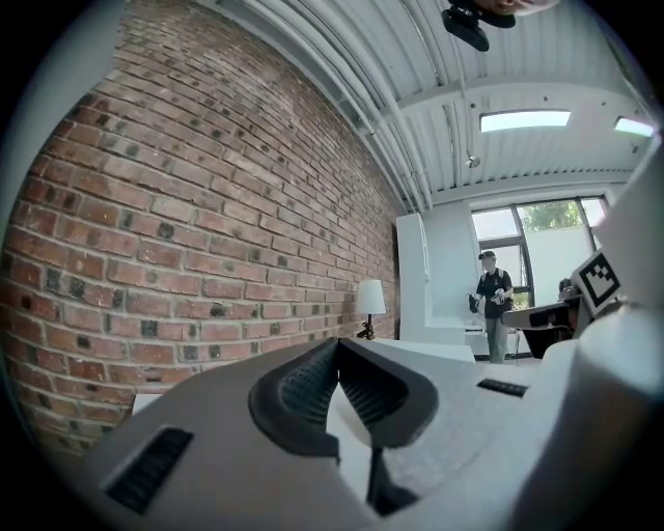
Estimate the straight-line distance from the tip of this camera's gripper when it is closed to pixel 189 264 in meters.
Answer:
0.418

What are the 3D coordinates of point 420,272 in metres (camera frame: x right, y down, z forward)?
(0.817, 0.091, 1.380)

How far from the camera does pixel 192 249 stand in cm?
31.5

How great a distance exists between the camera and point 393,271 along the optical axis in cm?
153.7

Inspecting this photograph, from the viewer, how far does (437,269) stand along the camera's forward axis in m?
2.243

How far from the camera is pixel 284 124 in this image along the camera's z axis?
1.884ft

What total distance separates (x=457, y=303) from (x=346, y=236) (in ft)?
7.264

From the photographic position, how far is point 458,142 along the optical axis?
4.557 feet

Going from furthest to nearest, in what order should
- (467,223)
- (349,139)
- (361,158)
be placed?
1. (467,223)
2. (361,158)
3. (349,139)

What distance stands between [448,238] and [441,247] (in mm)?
206

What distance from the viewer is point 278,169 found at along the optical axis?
547mm

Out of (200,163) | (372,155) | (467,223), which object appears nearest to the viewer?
(200,163)

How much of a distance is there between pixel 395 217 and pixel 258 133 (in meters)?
1.776

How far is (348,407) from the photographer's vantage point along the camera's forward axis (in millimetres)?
316

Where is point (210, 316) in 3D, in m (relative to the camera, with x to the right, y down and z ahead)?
(-0.322, 0.141, 0.332)

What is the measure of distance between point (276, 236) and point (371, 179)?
1.212 metres

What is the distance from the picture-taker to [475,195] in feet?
6.642

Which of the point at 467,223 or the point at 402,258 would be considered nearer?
the point at 402,258

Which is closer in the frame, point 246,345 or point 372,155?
point 246,345

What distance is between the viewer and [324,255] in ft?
2.356

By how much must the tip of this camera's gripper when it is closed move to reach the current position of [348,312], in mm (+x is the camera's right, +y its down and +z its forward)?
(65, 217, 713)

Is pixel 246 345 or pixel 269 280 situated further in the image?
pixel 269 280

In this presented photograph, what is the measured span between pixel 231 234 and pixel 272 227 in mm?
144

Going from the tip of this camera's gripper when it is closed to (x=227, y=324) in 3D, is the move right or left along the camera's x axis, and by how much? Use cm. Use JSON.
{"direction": "left", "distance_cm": 30.0}

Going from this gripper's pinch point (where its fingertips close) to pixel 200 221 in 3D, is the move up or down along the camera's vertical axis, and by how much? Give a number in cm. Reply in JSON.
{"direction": "up", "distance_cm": 16.2}

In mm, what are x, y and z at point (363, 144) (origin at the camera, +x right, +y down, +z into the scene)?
(291, -1187, 1345)

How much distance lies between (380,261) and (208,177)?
3.934 feet
